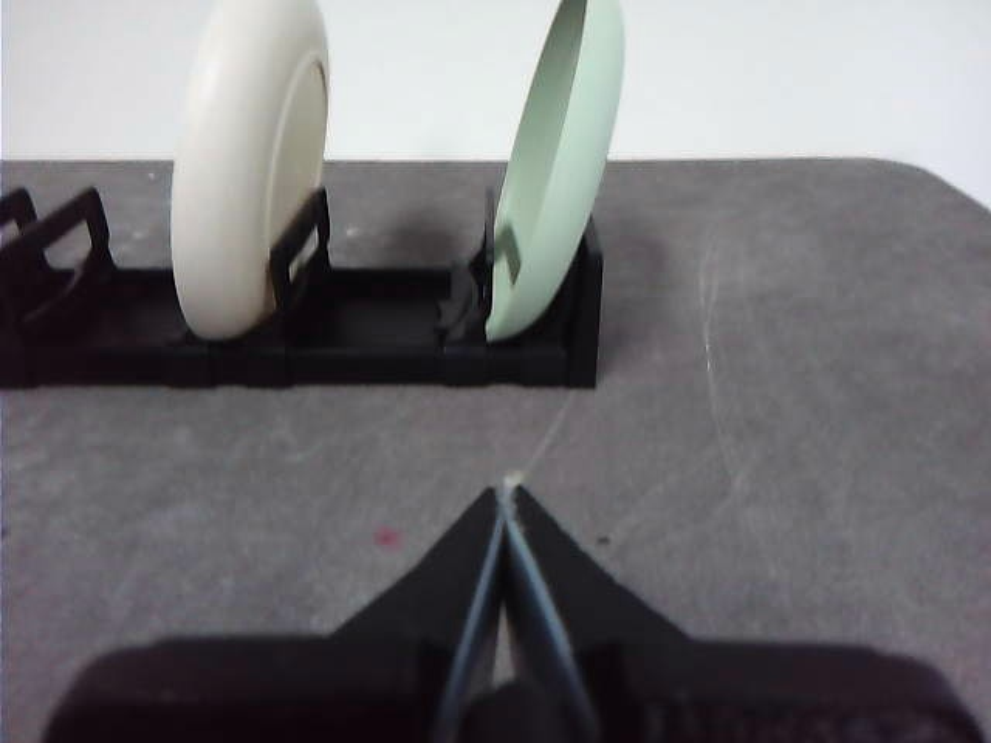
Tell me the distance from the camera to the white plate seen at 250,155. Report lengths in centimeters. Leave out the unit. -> 29.9
